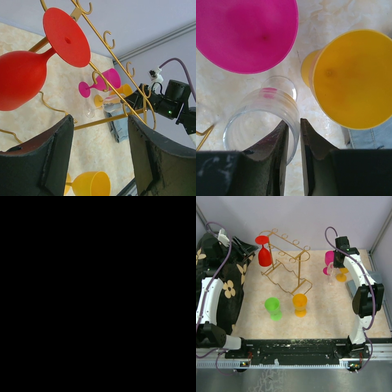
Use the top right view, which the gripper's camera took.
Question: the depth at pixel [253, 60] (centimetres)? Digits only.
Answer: 16.3

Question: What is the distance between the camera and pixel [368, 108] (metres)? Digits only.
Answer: 0.160

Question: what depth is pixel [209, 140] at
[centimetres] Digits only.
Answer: 31.4

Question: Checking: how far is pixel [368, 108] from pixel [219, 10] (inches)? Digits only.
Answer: 6.8

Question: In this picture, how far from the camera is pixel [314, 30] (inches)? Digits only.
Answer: 10.9

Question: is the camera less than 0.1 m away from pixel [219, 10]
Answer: No

